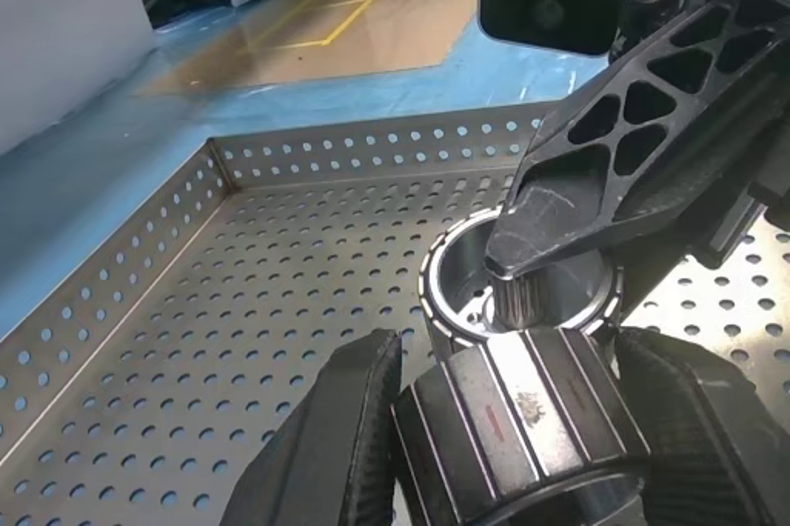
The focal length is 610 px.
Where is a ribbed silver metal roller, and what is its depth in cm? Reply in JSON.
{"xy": [522, 449], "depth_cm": 7.8}
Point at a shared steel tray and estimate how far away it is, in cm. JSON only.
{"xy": [111, 423], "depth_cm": 26.5}
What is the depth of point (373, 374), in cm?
8.4
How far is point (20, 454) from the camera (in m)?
0.262
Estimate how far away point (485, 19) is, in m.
0.174
